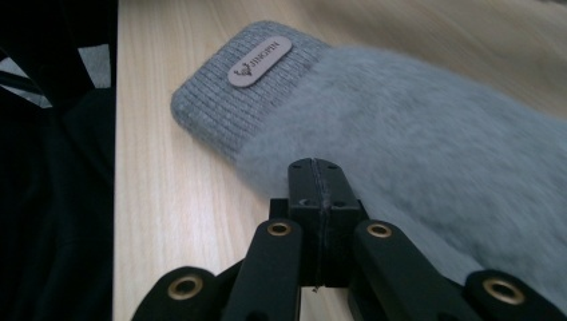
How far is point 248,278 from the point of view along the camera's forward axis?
5.5 cm

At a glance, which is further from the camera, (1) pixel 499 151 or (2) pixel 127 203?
(2) pixel 127 203

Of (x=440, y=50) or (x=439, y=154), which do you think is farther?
(x=440, y=50)

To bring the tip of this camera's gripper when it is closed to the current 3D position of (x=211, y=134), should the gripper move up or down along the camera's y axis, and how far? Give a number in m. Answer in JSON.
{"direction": "up", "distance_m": 0.020}

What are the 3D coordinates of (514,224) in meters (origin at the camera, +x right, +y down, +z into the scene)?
(0.072, 0.020, 0.089)

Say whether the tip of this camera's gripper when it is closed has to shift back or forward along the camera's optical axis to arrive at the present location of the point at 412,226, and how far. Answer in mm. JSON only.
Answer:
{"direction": "back", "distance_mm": 18}

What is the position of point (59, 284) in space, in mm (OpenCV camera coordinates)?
(-149, 83, 192)

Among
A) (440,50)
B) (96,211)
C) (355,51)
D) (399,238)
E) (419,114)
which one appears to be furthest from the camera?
(96,211)

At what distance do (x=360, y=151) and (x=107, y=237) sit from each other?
19.2 centimetres

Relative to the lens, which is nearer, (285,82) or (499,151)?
(499,151)

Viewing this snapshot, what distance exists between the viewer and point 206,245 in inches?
5.14

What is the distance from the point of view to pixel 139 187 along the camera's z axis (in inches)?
6.04

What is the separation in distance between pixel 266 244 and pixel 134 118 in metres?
0.16

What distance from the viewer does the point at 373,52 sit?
0.15 meters

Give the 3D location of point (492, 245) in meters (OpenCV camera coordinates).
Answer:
(0.064, 0.026, 0.088)

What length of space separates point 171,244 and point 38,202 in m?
0.15

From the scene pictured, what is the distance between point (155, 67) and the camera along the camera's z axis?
21.0 cm

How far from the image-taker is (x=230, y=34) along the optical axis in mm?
217

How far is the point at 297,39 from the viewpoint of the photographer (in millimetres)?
167

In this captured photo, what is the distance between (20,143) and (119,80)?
0.11 m

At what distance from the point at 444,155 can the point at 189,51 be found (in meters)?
0.18

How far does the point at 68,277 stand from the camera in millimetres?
195

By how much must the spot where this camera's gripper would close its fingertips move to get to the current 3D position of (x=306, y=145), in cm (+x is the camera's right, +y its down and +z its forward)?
(0.1, -1.3, 0.7)

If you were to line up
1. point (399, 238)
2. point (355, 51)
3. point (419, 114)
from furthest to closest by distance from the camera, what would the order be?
1. point (355, 51)
2. point (419, 114)
3. point (399, 238)

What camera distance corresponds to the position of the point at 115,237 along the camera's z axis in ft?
0.46

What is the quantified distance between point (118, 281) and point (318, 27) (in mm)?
193

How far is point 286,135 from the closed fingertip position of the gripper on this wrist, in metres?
0.02
